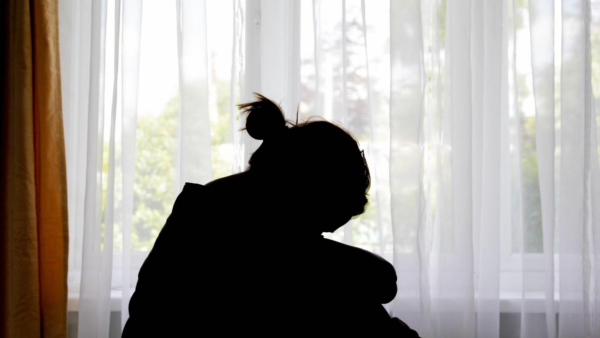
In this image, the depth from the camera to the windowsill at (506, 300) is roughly 2.3 meters.
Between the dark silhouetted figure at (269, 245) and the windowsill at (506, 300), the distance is 1.5 meters.
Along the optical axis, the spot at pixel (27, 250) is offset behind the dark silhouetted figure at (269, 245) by 1.0 meters.
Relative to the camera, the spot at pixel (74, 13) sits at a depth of 2.4 meters.
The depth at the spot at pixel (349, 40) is 2.4 meters.
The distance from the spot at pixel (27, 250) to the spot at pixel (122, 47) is 0.8 meters.
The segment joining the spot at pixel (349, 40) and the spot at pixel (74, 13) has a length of 1.0 meters.
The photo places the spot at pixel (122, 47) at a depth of 2.3 meters.
